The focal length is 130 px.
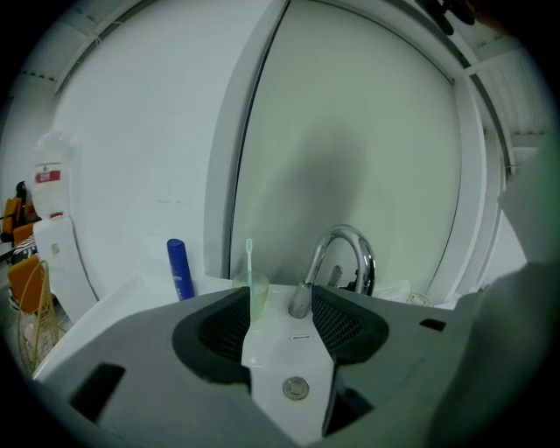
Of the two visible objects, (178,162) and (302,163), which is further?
(302,163)

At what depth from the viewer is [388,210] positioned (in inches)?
18.98

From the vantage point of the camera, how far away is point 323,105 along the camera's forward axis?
1.222 ft

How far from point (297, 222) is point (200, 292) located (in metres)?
0.360

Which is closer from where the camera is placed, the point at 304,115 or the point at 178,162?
the point at 178,162

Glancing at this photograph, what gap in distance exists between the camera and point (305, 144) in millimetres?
404

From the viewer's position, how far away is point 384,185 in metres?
0.454

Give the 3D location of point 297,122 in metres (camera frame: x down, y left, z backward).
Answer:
(-0.342, -0.054, -0.385)

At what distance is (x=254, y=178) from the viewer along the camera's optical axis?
415mm

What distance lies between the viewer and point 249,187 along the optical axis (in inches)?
16.54

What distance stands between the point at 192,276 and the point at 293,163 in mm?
458

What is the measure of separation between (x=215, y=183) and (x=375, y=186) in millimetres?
565

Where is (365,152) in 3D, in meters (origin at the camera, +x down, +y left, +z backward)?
(-0.270, -0.322, -0.420)

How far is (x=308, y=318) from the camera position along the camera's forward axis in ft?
0.951

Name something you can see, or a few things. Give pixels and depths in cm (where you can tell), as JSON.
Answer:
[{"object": "translucent green cup", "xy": [258, 297], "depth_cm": 24.9}, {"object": "slim pale toothbrush", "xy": [249, 262]}]

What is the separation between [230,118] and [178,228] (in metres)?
0.320

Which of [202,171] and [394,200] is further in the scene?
[394,200]

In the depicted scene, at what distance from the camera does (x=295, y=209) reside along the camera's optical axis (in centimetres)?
44.7
